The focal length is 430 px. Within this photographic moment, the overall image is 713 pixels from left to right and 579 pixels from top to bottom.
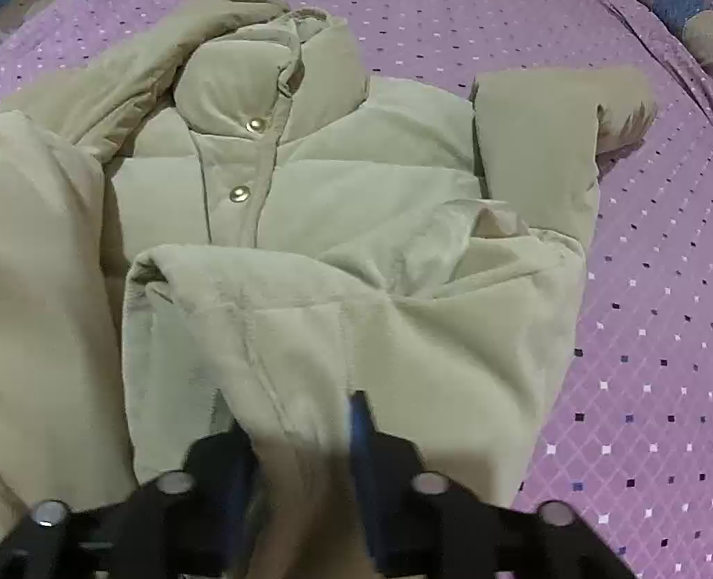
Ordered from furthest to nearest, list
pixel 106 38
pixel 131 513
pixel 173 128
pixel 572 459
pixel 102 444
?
1. pixel 106 38
2. pixel 173 128
3. pixel 572 459
4. pixel 102 444
5. pixel 131 513

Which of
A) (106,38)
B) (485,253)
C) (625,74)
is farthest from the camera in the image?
(106,38)

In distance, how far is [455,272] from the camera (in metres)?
0.149

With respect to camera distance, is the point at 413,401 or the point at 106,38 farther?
the point at 106,38

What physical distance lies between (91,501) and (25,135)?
0.491 feet

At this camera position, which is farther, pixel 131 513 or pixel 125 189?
pixel 125 189

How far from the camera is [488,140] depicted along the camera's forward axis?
303mm

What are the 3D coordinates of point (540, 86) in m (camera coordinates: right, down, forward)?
(0.155, -0.164, 0.296)

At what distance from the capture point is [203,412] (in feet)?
0.363

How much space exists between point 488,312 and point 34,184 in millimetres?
173

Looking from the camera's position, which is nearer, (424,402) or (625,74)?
(424,402)

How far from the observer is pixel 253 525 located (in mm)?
92

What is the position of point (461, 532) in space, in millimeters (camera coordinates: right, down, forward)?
(20, 42, 64)

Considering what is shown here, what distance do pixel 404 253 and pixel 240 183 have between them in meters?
0.209

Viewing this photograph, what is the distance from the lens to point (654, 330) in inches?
12.74

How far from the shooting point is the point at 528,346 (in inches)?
5.79

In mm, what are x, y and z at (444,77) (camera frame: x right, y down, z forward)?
(113, -255, 465)

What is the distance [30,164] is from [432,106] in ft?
1.078

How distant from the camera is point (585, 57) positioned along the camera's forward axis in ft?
1.934

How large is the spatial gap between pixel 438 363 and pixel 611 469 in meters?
0.238

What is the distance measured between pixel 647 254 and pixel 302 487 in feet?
1.406

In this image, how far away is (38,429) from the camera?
0.097 m

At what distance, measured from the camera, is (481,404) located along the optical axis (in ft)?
0.451
